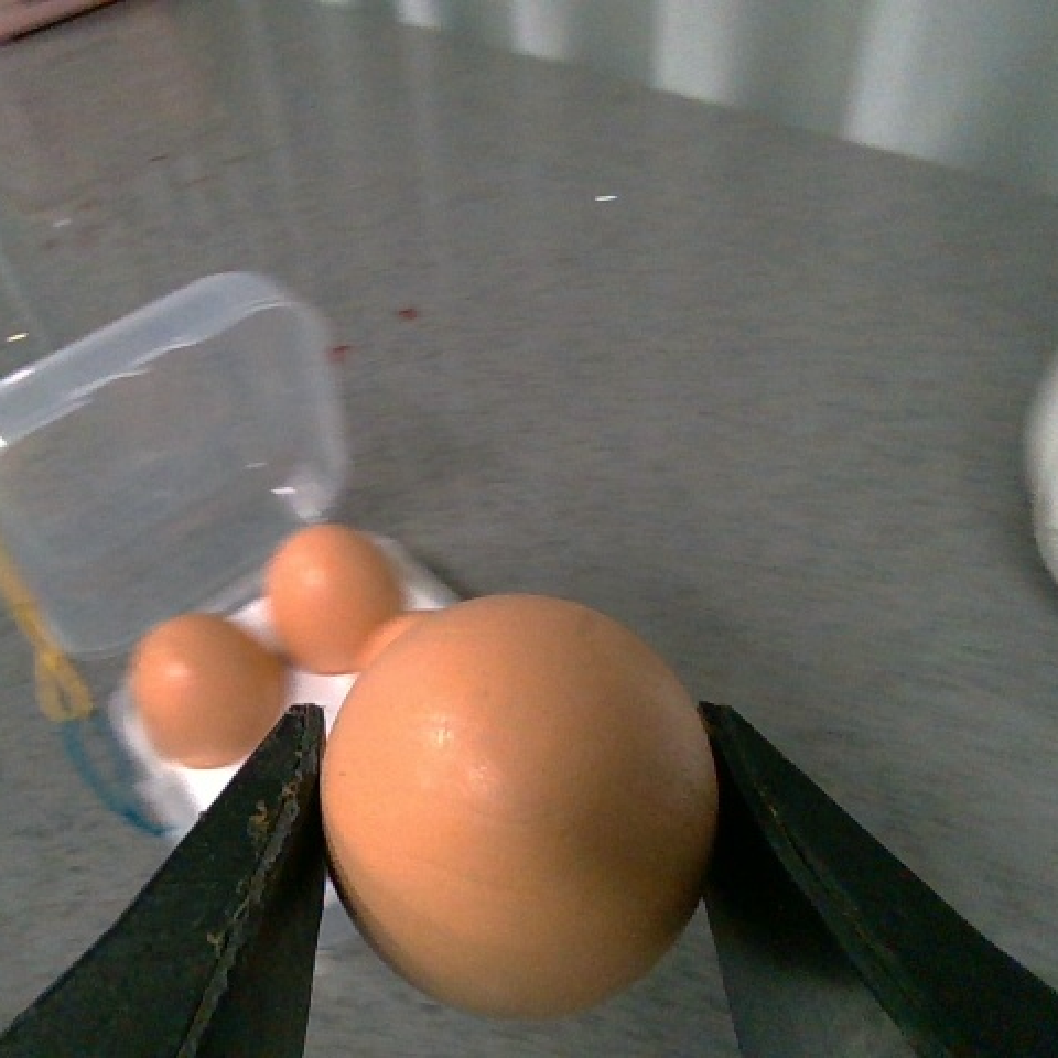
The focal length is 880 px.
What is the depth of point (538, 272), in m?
0.452
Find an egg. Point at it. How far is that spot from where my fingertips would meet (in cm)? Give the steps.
Where the fingertips would meet: pixel (487, 737), depth ≈ 10.0 cm
Egg: pixel (516, 783), depth ≈ 7.7 cm
Forward = object depth − fingertip depth = 7.7 − 10.0 = -2.3 cm
Right of the fingertips ≈ 0.1 cm
Down from the fingertips ≈ -0.1 cm
Total distance = √(forward² + right² + down²) = √((-2.3)² + 0.1² + (-0.1)²) = 2.3 cm
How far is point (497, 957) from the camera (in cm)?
7.7
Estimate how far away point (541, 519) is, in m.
0.331
